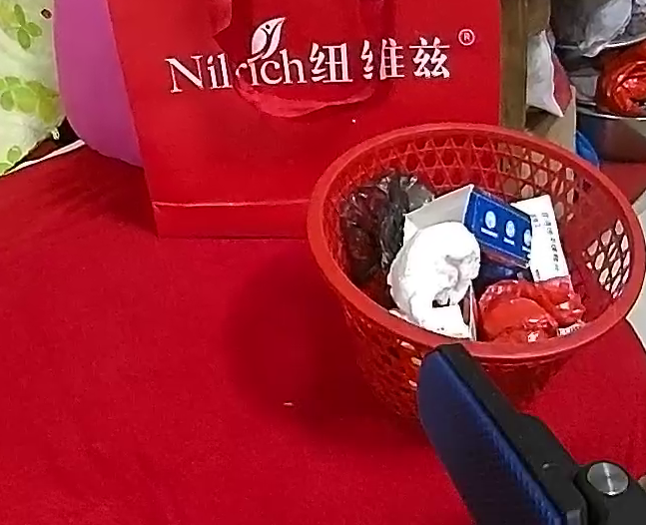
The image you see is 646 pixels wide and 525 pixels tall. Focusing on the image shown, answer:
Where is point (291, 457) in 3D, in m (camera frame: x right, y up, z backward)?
(-0.018, -0.142, -0.434)

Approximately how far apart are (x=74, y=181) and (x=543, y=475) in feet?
2.632

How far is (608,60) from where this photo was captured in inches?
50.85

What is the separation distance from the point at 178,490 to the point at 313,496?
0.313ft

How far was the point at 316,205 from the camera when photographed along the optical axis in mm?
425

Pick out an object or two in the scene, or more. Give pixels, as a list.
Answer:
- basket [479, 279]

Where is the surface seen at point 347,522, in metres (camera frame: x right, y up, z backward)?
(0.025, -0.176, -0.393)

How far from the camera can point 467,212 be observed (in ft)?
1.309

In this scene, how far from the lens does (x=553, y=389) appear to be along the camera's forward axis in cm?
46.8

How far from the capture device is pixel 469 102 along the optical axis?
540 millimetres

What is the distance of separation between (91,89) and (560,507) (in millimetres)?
792

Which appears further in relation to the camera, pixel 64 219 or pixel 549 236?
pixel 64 219

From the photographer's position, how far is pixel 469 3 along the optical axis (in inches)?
19.08

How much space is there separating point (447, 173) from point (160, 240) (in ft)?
1.046

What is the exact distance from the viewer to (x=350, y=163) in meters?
0.466

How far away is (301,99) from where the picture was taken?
549 millimetres

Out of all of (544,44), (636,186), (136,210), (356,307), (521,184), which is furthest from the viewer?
(636,186)

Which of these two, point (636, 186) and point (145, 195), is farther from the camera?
point (636, 186)
